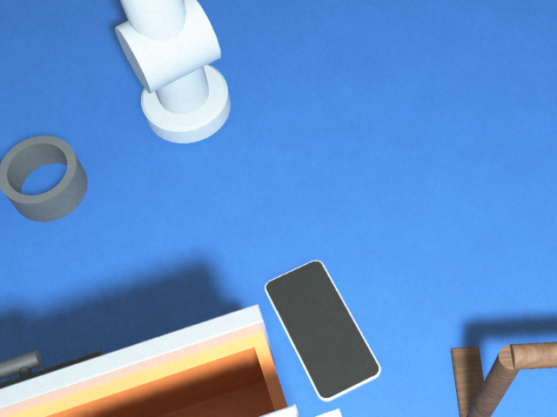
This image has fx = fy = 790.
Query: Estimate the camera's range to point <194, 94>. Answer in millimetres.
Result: Approximately 992 mm.
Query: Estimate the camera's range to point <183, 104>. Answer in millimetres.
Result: Approximately 998 mm.
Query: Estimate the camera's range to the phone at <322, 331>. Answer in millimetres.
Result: Approximately 888 mm.
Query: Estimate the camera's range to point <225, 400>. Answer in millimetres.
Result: Approximately 540 mm.
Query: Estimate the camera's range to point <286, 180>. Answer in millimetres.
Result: Approximately 997 mm.
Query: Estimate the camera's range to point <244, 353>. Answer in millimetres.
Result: Approximately 488 mm.
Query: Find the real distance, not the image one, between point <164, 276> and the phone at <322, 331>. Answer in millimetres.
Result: Straight line: 203 mm.
